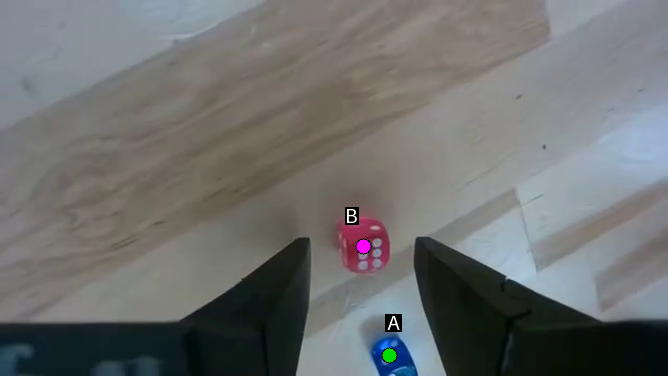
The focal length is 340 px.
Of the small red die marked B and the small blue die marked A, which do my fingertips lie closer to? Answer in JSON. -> {"result": "small red die"}
